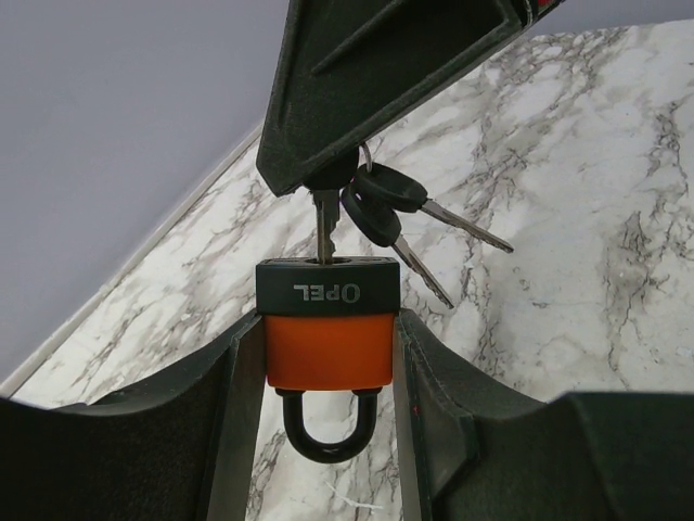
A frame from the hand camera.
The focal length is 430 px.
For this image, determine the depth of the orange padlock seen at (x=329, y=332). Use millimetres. 132 millimetres, roughly.
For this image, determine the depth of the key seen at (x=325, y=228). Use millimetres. 138 millimetres, roughly.
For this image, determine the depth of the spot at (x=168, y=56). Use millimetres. 550 millimetres, roughly.
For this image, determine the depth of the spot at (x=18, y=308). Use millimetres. 475 millimetres, roughly.
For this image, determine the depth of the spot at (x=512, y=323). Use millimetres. 299 millimetres, roughly.
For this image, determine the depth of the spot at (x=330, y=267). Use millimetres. 130 millimetres, roughly.
